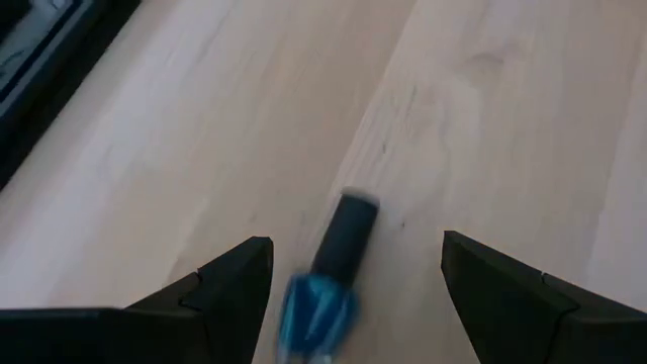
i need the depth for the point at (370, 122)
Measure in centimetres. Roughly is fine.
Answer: I'd estimate 14 cm.
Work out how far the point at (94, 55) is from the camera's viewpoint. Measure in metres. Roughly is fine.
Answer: 0.19 m or so.
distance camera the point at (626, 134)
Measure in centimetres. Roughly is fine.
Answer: It's roughly 12 cm from the lens.
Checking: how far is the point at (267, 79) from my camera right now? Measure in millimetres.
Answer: Depth: 160 mm.
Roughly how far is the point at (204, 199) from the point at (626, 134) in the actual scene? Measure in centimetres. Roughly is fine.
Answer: Just about 17 cm.
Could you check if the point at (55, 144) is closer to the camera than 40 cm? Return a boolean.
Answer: true
